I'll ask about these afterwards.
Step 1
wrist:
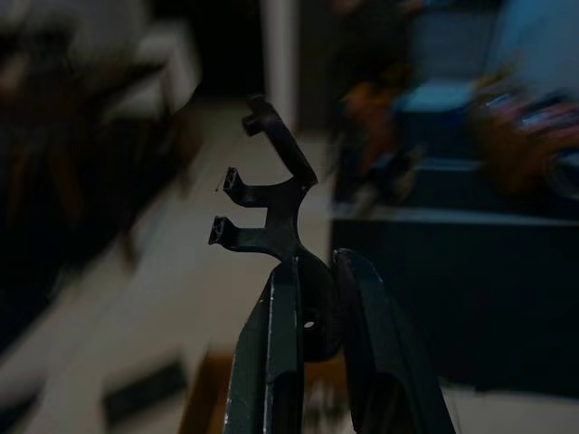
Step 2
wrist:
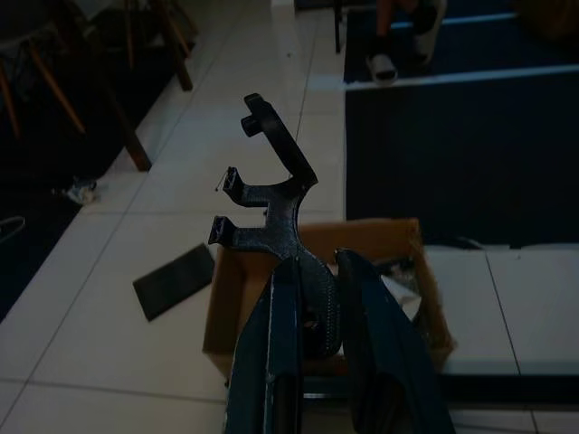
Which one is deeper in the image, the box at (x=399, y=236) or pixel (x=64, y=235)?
Pixel (x=64, y=235).

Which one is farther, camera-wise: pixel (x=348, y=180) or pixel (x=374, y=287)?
Pixel (x=348, y=180).

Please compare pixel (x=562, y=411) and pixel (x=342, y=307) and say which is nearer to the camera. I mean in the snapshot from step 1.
Pixel (x=342, y=307).

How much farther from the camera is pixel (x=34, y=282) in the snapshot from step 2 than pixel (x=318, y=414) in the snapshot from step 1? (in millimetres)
203 mm.

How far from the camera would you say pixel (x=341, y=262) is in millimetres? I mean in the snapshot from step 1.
96 mm.

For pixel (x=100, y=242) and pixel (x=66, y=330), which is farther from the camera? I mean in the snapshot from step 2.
Pixel (x=100, y=242).

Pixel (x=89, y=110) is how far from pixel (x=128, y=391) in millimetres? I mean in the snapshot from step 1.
804 mm.

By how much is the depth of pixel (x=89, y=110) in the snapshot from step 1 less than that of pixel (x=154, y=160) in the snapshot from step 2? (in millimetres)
291 mm.

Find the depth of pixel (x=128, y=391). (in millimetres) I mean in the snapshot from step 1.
975 mm.

